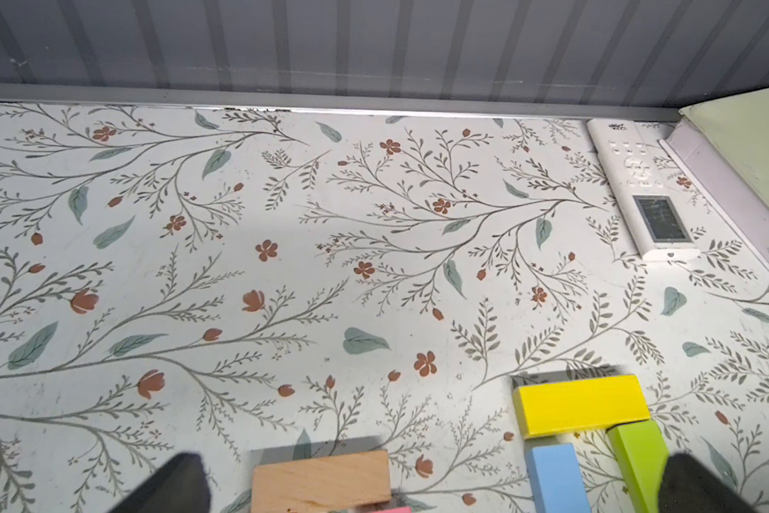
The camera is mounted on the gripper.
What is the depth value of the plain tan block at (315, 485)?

Its depth is about 26.4 centimeters.

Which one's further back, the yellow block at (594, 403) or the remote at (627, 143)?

My answer is the remote.

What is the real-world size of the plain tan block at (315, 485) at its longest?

It's about 7.4 centimeters long.

